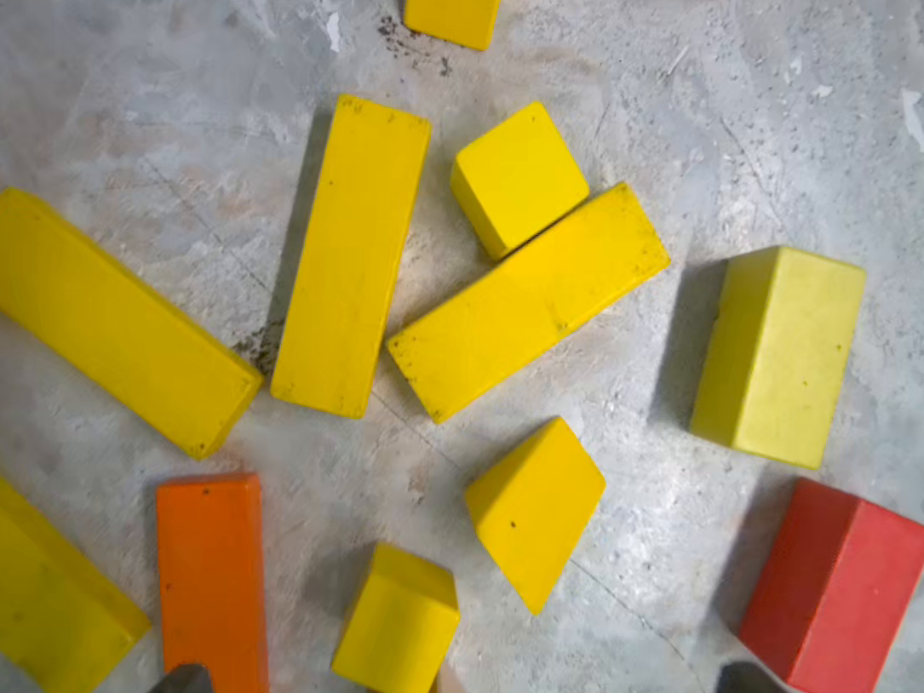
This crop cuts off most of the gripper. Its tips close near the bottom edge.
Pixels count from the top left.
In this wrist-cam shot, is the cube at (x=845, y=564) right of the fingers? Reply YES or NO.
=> YES
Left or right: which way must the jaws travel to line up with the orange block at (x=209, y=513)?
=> left
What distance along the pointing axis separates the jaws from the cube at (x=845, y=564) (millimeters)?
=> about 67mm
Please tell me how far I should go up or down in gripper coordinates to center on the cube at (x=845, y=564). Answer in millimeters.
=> down 44mm
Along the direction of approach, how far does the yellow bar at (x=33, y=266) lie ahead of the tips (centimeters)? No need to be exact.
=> about 10cm
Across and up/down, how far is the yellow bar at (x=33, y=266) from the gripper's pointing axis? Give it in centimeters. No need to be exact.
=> left 13cm / up 3cm
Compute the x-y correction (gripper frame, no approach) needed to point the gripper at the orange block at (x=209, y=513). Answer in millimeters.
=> left 78mm / down 32mm
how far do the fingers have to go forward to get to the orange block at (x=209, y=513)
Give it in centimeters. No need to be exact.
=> about 8cm
